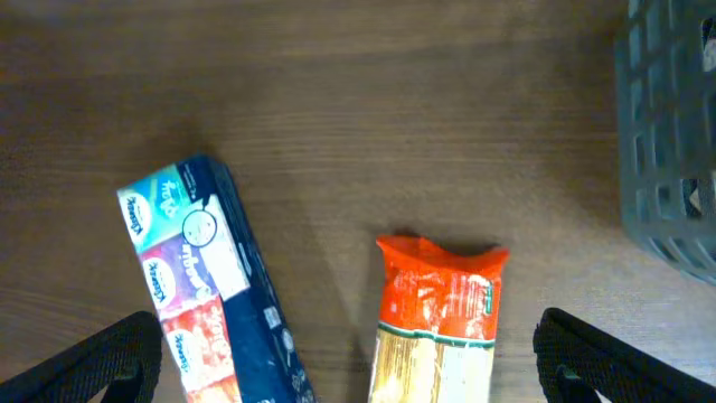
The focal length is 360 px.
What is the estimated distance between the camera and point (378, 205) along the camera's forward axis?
302 mm

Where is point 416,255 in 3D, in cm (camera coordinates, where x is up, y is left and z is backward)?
(-3.9, -4.2, -26.4)

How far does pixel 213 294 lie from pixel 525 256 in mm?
233

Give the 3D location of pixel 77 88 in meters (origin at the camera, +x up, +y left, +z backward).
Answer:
(0.116, 0.288, -0.369)

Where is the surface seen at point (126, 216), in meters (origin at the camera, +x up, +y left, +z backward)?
(-0.011, 0.177, -0.276)

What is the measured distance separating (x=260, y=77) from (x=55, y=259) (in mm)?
265

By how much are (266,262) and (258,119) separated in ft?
0.42

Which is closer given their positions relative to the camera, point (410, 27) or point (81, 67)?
point (410, 27)

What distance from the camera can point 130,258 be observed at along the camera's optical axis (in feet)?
1.10

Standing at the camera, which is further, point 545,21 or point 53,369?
point 545,21

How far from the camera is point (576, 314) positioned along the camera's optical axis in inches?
10.52

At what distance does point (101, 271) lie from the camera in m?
0.34

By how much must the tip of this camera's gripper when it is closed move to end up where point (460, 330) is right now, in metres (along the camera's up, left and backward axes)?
(-0.054, -0.071, -0.153)

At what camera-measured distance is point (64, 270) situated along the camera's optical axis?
0.34 metres

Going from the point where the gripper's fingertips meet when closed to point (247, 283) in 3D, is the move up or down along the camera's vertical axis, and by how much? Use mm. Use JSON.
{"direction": "down", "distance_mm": 24}

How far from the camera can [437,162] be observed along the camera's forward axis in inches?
11.73

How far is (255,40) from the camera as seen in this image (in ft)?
1.12

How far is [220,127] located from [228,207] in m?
0.10

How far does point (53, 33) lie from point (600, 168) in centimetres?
54.4

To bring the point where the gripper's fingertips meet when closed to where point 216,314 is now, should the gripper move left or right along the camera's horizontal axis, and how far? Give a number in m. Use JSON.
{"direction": "left", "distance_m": 0.099}

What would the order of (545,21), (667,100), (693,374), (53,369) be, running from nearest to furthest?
1. (53,369)
2. (667,100)
3. (693,374)
4. (545,21)

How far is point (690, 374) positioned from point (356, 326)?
0.24 meters

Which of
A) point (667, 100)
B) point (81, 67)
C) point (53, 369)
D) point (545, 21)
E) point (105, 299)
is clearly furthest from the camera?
point (81, 67)

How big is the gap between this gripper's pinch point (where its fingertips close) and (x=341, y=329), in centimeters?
21.1

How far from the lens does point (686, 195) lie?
178 mm

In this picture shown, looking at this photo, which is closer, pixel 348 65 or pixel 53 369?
pixel 53 369

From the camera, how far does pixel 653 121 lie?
20.8 centimetres
